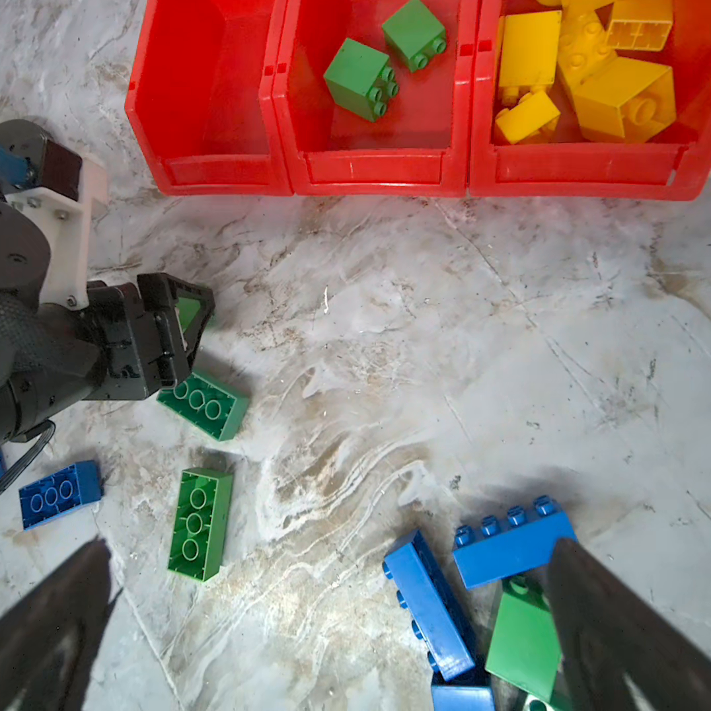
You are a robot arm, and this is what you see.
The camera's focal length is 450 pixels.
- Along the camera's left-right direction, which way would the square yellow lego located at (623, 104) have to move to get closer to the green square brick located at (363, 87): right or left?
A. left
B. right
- A
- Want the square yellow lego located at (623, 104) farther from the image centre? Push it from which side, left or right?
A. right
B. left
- B
